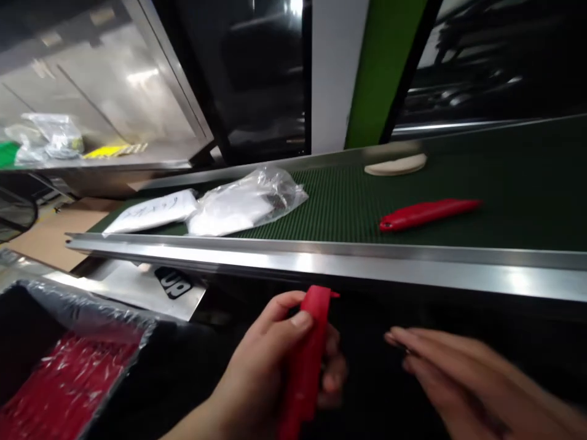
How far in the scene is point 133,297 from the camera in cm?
53.2

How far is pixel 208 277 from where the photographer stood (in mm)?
430

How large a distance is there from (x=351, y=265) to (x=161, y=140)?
0.67 m

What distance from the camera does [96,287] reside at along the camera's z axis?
0.56 meters

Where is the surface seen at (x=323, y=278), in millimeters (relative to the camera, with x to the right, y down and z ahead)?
(41, 112, 295)

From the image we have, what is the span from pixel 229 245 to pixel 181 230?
170 mm

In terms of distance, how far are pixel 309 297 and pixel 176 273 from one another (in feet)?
1.91

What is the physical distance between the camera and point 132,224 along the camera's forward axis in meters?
0.41

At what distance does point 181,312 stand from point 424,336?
57.6 cm

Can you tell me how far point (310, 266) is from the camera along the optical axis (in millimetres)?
281

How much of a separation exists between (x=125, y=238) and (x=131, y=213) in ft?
0.39

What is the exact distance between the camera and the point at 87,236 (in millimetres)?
471

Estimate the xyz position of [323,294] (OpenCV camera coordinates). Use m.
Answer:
(0.024, 0.084, 0.171)

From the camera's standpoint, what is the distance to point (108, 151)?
0.52 m

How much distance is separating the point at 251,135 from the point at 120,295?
932 mm

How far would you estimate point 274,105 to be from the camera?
41.41 inches

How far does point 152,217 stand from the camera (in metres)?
0.42

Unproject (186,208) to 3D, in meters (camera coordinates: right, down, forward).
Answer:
(-0.258, -0.039, 0.436)
